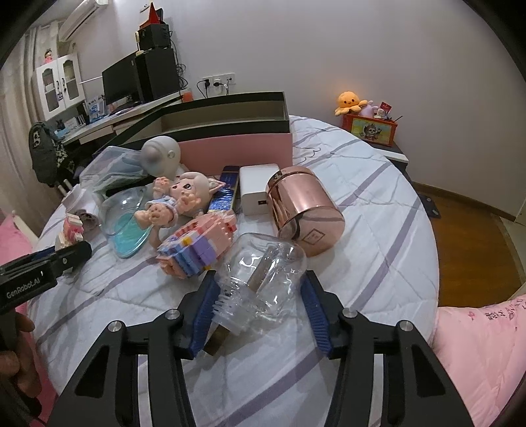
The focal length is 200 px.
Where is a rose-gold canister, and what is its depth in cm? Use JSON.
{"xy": [305, 217], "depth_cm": 11.2}
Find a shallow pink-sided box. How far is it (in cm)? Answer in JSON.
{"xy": [207, 156], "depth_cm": 20.7}
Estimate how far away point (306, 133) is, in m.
0.296
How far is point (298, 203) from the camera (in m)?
0.115
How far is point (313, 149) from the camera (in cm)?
25.1
